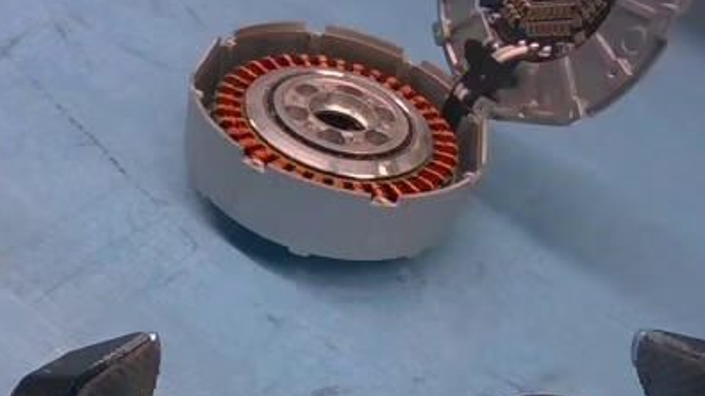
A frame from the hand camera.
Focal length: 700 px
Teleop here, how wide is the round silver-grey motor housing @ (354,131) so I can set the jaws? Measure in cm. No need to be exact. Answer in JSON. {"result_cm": 9}
